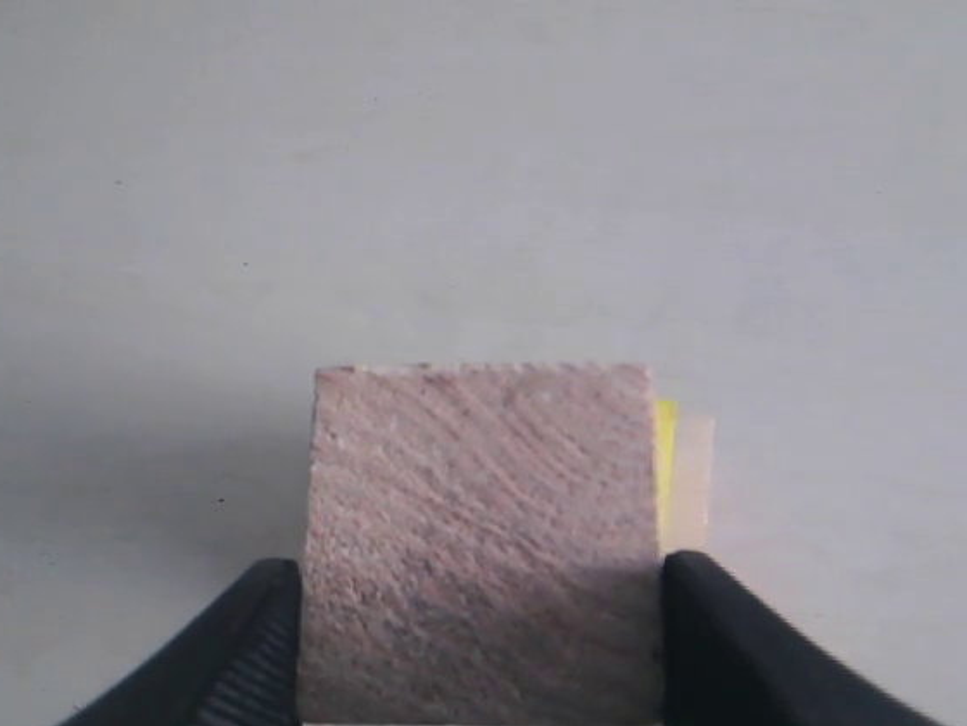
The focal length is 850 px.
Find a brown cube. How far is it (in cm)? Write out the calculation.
Pixel: (479, 566)
Edges: (478, 367), (478, 723)
Apparent size = 723 − 367 = 356 px
True size ≈ 4.9 cm
Depth = focal length × true size ÷ apparent size = 850 × 4.9 ÷ 356 = 11.7 cm
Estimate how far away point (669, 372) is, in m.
0.310
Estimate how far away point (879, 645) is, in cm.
27.6
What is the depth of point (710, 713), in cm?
9.8
